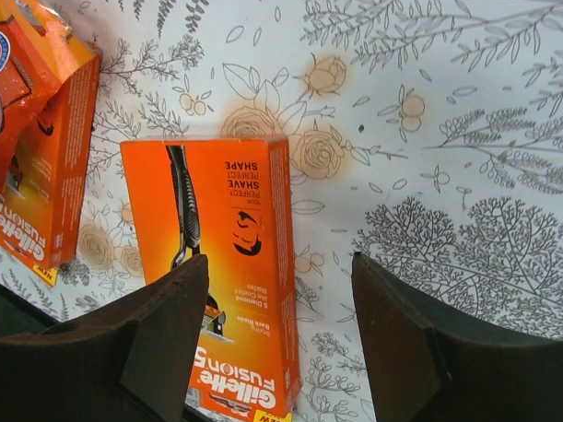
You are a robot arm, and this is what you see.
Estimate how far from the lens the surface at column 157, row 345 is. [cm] Roughly 8.9 centimetres.
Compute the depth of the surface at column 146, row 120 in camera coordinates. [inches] The depth is 9.2 inches.
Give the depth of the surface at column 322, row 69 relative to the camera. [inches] I'd estimate 7.1 inches.
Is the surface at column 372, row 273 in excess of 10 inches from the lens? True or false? False
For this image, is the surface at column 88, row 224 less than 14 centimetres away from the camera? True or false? False
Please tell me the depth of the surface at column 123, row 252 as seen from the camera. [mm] The surface at column 123, row 252 sits about 281 millimetres away.
